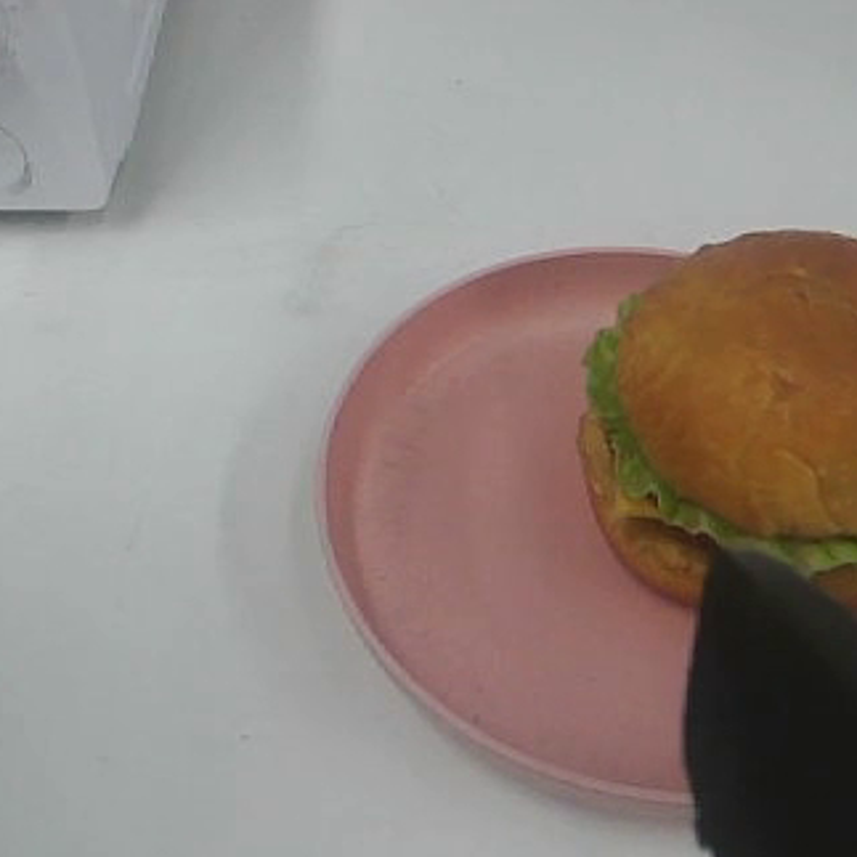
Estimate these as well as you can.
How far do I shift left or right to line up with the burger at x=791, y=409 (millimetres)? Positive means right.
128
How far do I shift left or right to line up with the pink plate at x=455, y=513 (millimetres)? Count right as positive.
50
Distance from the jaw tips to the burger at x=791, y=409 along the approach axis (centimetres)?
21.1
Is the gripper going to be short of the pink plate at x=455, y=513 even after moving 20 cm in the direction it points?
yes
